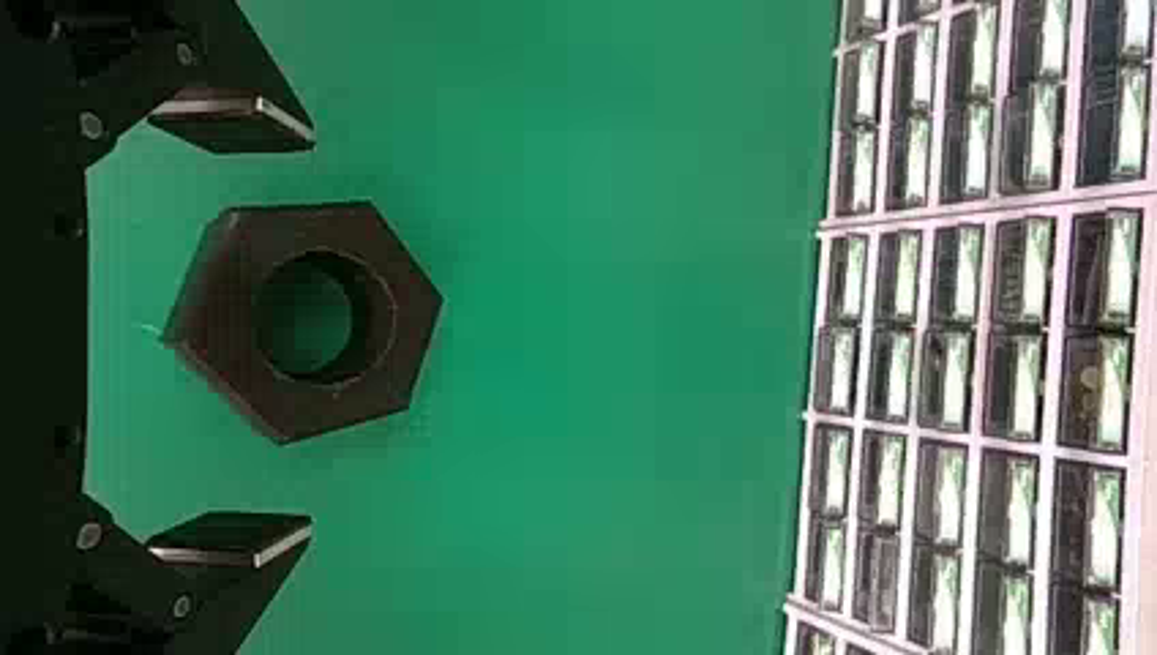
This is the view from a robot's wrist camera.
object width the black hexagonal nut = 93 mm
